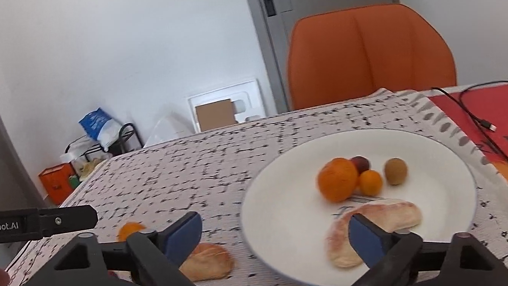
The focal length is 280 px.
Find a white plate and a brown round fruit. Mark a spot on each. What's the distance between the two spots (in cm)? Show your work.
White plate: pixel (287, 219), depth ≈ 25.9 cm
Brown round fruit: pixel (394, 169), depth ≈ 25.8 cm
Difference in the image plane ≈ 11.4 cm
Depth difference = 25.9 − 25.8 = 0.1 cm
Total distance = √(difference in the image plane² + depth difference²) = √(11.4² + 0.1²) = 11.4 cm
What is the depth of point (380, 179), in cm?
25.5
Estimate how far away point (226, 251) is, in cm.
23.7
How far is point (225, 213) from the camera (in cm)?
30.1
